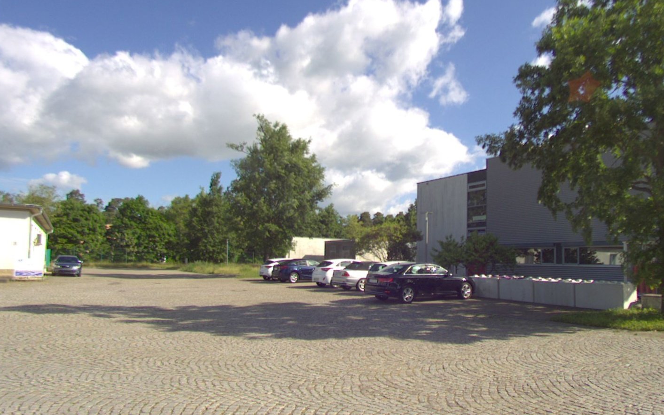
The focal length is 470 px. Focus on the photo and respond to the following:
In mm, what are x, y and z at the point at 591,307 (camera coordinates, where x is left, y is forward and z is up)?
(-8279, 14265, -3089)

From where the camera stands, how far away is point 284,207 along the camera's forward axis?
36.4 meters

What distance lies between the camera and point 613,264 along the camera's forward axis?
26703mm

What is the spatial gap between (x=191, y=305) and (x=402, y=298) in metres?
7.84

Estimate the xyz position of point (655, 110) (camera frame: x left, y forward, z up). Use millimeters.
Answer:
(-6403, 8966, 1866)

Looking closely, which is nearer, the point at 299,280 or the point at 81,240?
the point at 299,280

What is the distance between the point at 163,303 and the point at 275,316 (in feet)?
21.2

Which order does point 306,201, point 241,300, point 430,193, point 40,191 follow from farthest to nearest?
point 40,191 > point 430,193 > point 306,201 > point 241,300

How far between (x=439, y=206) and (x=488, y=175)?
5640mm

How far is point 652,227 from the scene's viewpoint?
11631mm

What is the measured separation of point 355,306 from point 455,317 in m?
4.30

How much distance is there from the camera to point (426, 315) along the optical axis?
13585 millimetres

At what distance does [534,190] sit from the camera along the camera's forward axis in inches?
1160

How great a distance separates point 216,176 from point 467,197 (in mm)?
43965

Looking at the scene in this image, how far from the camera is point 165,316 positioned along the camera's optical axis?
14.9 m

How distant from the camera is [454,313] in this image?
14375 millimetres

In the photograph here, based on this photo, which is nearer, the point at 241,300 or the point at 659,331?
the point at 659,331

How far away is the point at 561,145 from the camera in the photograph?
12910 mm

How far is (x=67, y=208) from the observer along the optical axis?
252 ft

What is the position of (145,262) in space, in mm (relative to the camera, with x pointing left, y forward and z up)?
(29633, 76867, -8539)

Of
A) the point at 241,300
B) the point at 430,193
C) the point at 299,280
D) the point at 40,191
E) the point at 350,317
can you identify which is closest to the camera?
the point at 350,317

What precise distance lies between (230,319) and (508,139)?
9032 mm

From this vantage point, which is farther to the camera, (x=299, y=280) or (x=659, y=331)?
(x=299, y=280)
